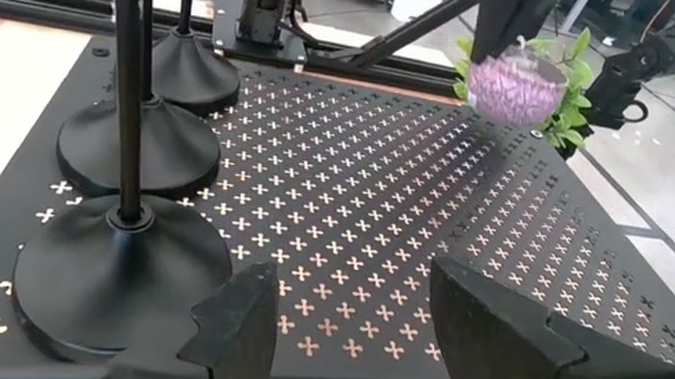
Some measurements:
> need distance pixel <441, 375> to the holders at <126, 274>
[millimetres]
113 mm.
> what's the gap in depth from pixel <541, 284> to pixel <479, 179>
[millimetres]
53 mm.
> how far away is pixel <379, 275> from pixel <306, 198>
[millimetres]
51 mm.
